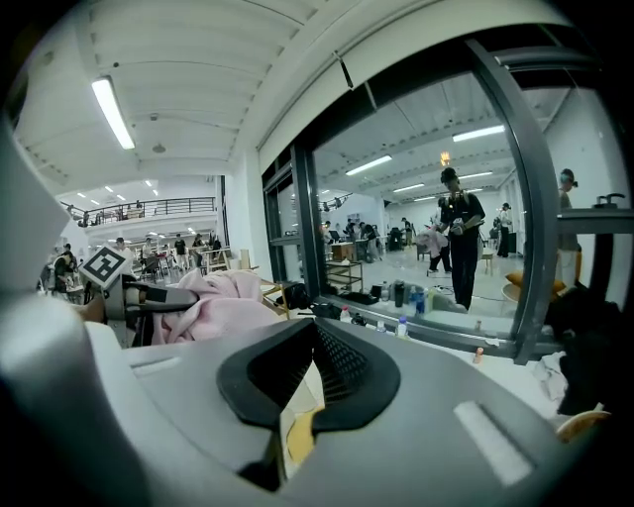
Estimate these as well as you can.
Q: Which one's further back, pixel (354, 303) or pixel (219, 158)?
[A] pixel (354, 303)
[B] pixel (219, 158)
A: B
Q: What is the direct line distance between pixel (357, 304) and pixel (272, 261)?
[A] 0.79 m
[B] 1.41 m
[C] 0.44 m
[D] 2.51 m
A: B
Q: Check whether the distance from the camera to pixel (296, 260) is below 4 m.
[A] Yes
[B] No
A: A
